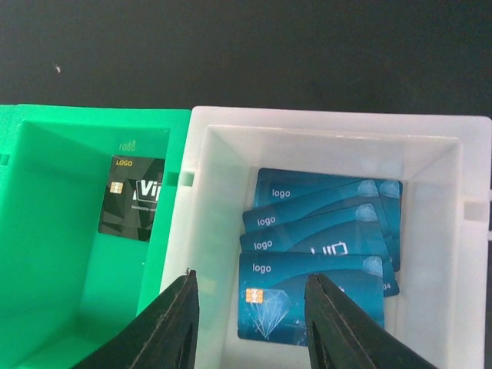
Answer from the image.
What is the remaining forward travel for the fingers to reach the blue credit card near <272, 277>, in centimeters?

7.3 cm

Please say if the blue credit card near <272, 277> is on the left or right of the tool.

right

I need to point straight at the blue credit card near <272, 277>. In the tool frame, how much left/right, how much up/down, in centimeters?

right by 1.4 cm / down by 6.2 cm

